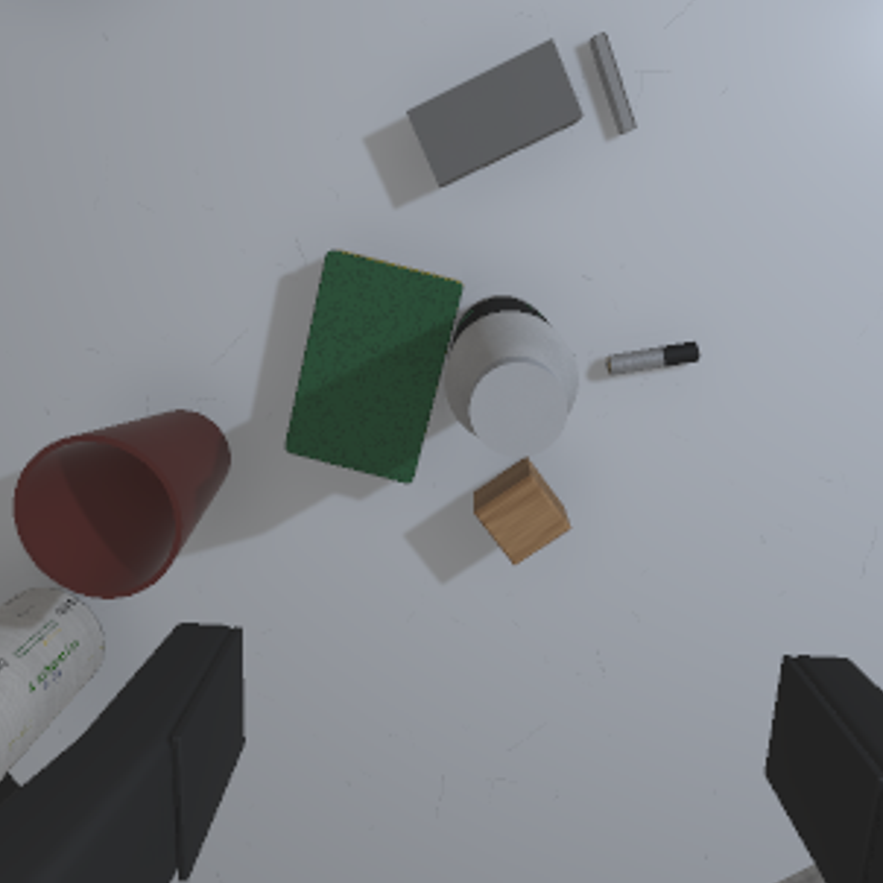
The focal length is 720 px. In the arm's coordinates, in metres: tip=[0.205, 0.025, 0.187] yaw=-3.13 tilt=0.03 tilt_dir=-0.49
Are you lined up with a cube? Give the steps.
Cube: pixel (521, 510)
Going straight down, the gripper lands at: (488, 436)
Offset right in the image ≈ 0.021 m
Offset up in the image ≈ -0.060 m
Image right, in the arm's axes = (cos(yaw), sin(yaw)) = (cos(-3.13), sin(-3.13)) = (-1.000, -0.012)
Image up, in the arm's axes = (-sin(yaw), cos(yaw)) = (0.012, -1.000)
Move = offset right × image right + offset up × image up = 0.021 × (-1.000, -0.012) + (-0.060) × (0.012, -1.000) = (-0.022, 0.060) m
Target = tip + move = (0.205, 0.025) + (-0.022, 0.060) = (0.183, 0.085) m
Distance to move = √((-0.022)² + 0.060²) = 0.064 m
Lined up (within 0.02 m)? 0.064 ≥ 0.02, so no
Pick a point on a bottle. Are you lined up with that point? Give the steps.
Bottle: pixel (513, 387)
Going straight down, the gripper lands at: (488, 436)
Offset right in the image ≈ 0.006 m
Offset up in the image ≈ 0.025 m
Image right, in the arm's axes = (cos(yaw), sin(yaw)) = (cos(-3.13), sin(-3.13)) = (-1.000, -0.012)
Image up, in the arm's axes = (-sin(yaw), cos(yaw)) = (0.012, -1.000)
Move = offset right × image right + offset up × image up = 0.006 × (-1.000, -0.012) + 0.025 × (0.012, -1.000) = (-0.006, -0.025) m
Target = tip + move = (0.205, 0.025) + (-0.006, -0.025) = (0.199, 0.000) m
Distance to move = √((-0.006)² + (-0.025)²) = 0.026 m
Lined up (within 0.02 m)? 0.026 ≥ 0.02, so no
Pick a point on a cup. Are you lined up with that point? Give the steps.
Cup: pixel (118, 501)
Going straight down, the gripper lands at: (488, 436)
Offset right in the image ≈ -0.184 m
Offset up in the image ≈ -0.067 m
Image right, in the arm's axes = (cos(yaw), sin(yaw)) = (cos(-3.13), sin(-3.13)) = (-1.000, -0.012)
Image up, in the arm's axes = (-sin(yaw), cos(yaw)) = (0.012, -1.000)
Move = offset right × image right + offset up × image up = -0.184 × (-1.000, -0.012) + (-0.067) × (0.012, -1.000) = (0.183, 0.069) m
Target = tip + move = (0.205, 0.025) + (0.183, 0.069) = (0.388, 0.094) m
Distance to move = √(0.183² + 0.069²) = 0.196 m
Lined up (within 0.02 m)? 0.196 ≥ 0.02, so no
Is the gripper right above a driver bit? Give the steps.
Driver bit: pixel (612, 83)
Going straight down, the gripper lands at: (488, 436)
Offset right in the image ≈ 0.054 m
Offset up in the image ≈ 0.143 m
Image right, in the arm's axes = (cos(yaw), sin(yaw)) = (cos(-3.13), sin(-3.13)) = (-1.000, -0.012)
Image up, in the arm's axes = (-sin(yaw), cos(yaw)) = (0.012, -1.000)
Move = offset right × image right + offset up × image up = 0.054 × (-1.000, -0.012) + 0.143 × (0.012, -1.000) = (-0.052, -0.144) m
Target = tip + move = (0.205, 0.025) + (-0.052, -0.144) = (0.153, -0.119) m
Distance to move = √((-0.052)² + (-0.144)²) = 0.153 m
Lined up (within 0.02 m)? 0.153 ≥ 0.02, so no
